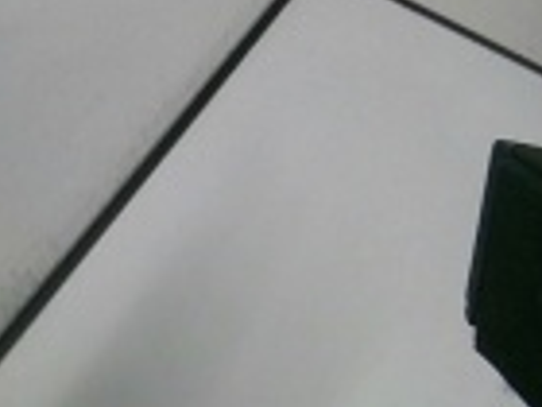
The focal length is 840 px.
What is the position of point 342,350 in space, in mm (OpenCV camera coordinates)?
(14, 31, 188)

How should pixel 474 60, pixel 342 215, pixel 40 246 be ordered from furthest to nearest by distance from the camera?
pixel 474 60 → pixel 342 215 → pixel 40 246

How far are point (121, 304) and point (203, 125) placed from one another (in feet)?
0.179

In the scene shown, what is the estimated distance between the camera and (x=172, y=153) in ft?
0.671

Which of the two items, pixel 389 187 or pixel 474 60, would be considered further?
pixel 474 60

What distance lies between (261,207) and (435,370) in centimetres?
5.0

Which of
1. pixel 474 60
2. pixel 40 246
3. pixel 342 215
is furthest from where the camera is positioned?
pixel 474 60

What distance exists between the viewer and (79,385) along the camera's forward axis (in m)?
0.167

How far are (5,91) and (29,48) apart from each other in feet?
0.053

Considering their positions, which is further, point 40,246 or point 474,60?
point 474,60

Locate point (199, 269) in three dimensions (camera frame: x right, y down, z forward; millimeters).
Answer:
(-16, 14, 189)

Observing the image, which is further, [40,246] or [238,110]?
[238,110]

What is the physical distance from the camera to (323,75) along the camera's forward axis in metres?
0.233

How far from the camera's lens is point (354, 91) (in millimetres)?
233

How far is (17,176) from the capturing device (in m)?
0.191

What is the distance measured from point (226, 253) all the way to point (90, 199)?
0.034 meters

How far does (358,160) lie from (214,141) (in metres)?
0.036

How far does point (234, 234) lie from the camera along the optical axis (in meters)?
0.197

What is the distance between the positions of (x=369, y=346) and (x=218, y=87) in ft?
0.245

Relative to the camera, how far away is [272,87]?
225 millimetres

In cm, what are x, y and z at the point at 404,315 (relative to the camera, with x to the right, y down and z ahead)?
(2.7, 2.4, 19.8)

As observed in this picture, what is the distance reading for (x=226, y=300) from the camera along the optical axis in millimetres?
187

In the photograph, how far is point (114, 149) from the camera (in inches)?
8.02
